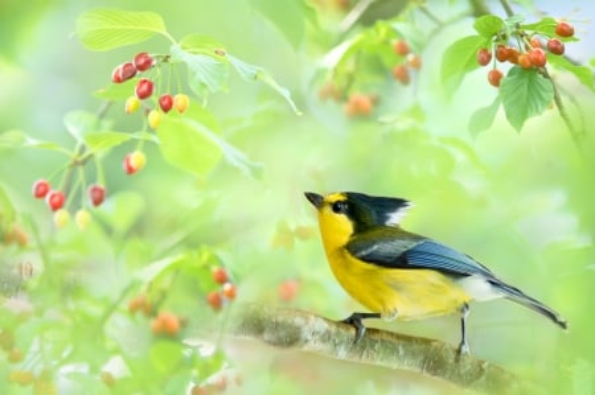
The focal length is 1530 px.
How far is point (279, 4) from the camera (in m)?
0.650
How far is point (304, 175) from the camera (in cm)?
79.5
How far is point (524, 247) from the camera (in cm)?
78.2
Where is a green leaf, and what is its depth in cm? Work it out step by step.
Position in the image: (198, 147)
Edges: (158, 130), (259, 172)
Apparent size = sqrt((259 - 158)^2 + (172 - 130)^2) = 109 px
True size ≈ 4.8 cm
Depth = focal length * true size / apparent size = 1530 * 4.8 / 109 = 67.4 cm
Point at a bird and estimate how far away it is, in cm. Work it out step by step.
Position in the image: (405, 266)
Edges: (307, 197), (566, 326)
Apparent size = sqrt((566 - 307)^2 + (326 - 197)^2) = 289 px
True size ≈ 12.8 cm
Depth = focal length * true size / apparent size = 1530 * 12.8 / 289 = 67.8 cm
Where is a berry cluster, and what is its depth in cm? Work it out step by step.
Position in the image: (524, 52)
Edges: (480, 65), (573, 33)
Apparent size = sqrt((573 - 480)^2 + (65 - 33)^2) = 98 px
True size ≈ 4.2 cm
Depth = focal length * true size / apparent size = 1530 * 4.2 / 98 = 65.6 cm
